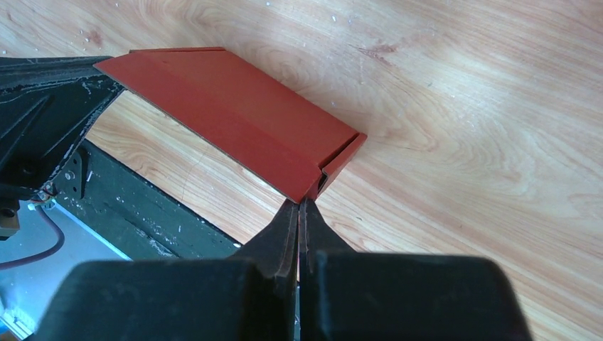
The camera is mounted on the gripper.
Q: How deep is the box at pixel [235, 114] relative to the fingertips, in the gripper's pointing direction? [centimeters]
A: Something like 3.6 centimeters.
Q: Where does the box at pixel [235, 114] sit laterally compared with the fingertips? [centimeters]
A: Estimate: 2.5 centimeters left.
